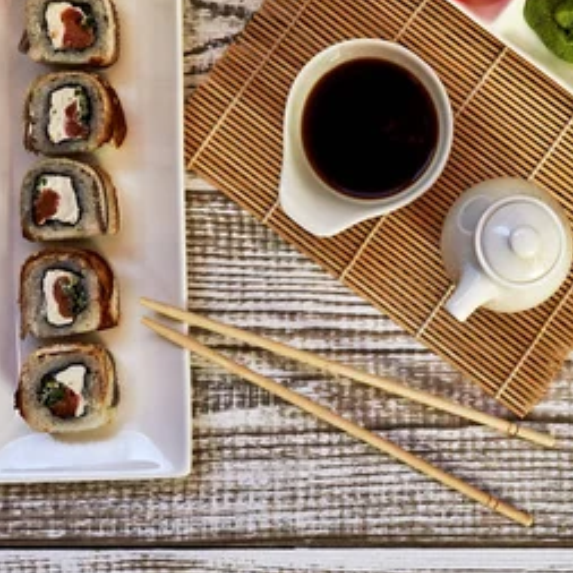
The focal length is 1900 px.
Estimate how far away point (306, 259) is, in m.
1.02
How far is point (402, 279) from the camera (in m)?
1.01
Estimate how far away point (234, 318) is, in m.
1.02
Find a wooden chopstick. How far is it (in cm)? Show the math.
Position in the image: (356, 374)
Opposite edges: (143, 302), (556, 447)
Size in pixels = √((556 - 143)² + (447 - 302)²) = 438 px
True size ≈ 23.2 cm
Distance = focal length · true size / size in pixels = 1900 · 23.2 / 438 = 100.6 cm
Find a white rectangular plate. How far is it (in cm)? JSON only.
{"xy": [130, 170], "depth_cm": 101.2}
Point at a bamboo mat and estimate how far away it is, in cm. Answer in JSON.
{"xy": [485, 112], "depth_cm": 101.5}
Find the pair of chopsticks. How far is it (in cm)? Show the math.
Position in the image: (334, 415)
Opposite edges: (143, 302), (528, 515)
Size in pixels = √((528 - 143)² + (515 - 302)²) = 440 px
True size ≈ 23.4 cm
Distance = focal length · true size / size in pixels = 1900 · 23.4 / 440 = 101.0 cm
